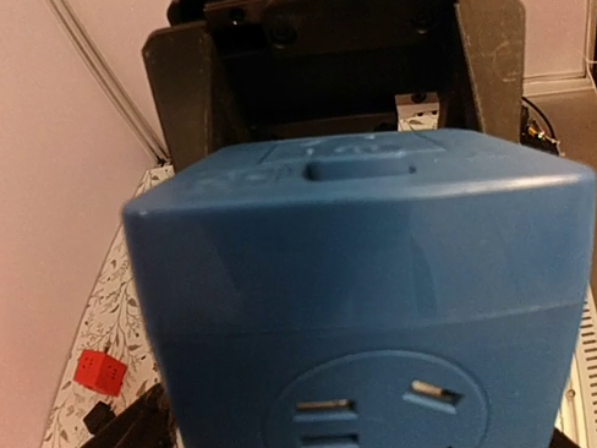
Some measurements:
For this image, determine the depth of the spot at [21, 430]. 565 mm
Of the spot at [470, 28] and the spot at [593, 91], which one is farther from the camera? The spot at [593, 91]
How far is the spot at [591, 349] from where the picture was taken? 402 mm
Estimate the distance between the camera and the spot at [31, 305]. 643 mm
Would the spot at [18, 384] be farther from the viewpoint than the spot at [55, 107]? No
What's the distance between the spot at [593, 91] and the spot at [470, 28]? 793 mm
